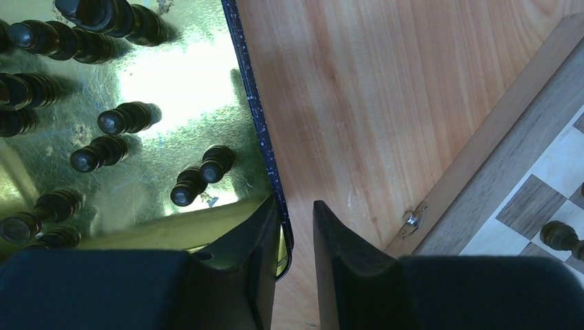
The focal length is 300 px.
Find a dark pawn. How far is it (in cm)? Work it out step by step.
Pixel: (104, 152)
Edge pixels: (94, 139), (102, 165)
Span in the image = √((102 − 94)² + (165 − 139)²) = 27 px
Physical span ≈ 1.5 cm
Distance from the camera = focal length × physical span ÷ span in the image = 300 × 1.5 ÷ 27 = 16.7 cm
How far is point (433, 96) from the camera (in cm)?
16.8
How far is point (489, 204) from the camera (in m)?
0.163
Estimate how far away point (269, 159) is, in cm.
14.9
